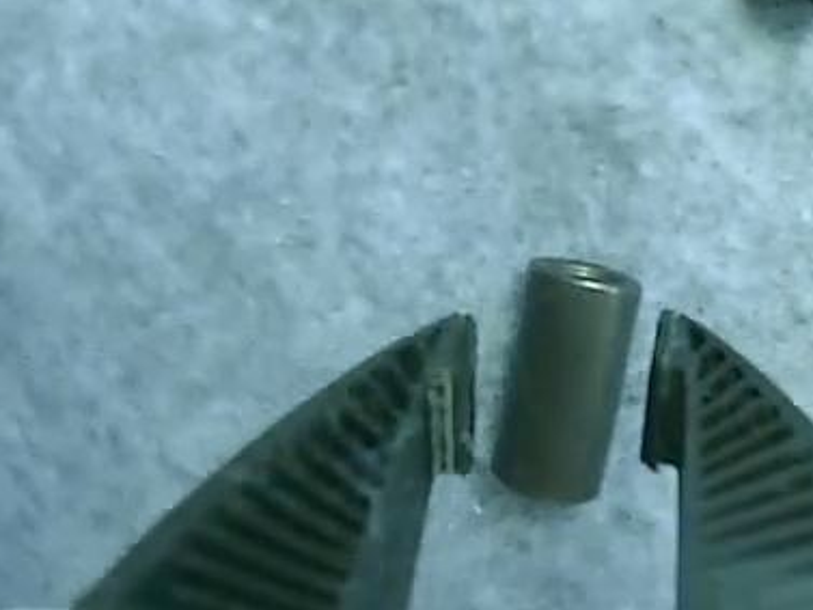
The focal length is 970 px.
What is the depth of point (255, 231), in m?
0.163
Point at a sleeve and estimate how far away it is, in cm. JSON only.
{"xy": [566, 369], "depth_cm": 14.6}
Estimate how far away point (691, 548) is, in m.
0.087
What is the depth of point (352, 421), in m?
0.106
